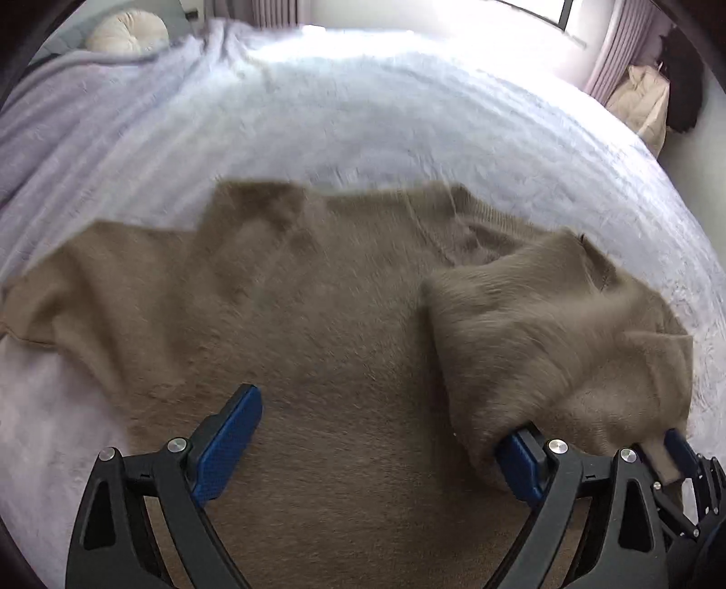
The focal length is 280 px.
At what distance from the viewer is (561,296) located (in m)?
0.113

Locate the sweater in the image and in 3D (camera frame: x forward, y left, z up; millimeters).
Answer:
(317,295), at (147, 26, 7)

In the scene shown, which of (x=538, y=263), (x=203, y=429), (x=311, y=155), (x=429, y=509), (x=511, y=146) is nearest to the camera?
(x=203, y=429)

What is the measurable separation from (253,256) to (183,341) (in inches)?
2.46

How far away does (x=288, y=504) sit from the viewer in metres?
0.099

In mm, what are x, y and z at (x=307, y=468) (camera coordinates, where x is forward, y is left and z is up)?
(108, 26, -71)

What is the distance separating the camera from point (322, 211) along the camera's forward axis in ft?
0.561

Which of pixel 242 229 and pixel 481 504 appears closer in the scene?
pixel 481 504

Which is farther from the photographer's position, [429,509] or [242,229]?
[242,229]

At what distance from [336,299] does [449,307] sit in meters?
0.058

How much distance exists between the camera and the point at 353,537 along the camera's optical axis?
0.093 metres

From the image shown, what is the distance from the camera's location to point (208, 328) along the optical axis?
0.126 meters

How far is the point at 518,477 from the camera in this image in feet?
0.217

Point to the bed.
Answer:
[408,59]

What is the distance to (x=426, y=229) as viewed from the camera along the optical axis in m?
0.171

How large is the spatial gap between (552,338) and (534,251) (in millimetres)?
61

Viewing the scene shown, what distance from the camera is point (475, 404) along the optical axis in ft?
0.310

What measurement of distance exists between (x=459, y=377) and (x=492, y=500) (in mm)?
73

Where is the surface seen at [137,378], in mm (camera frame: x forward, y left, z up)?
(111, 125, -38)
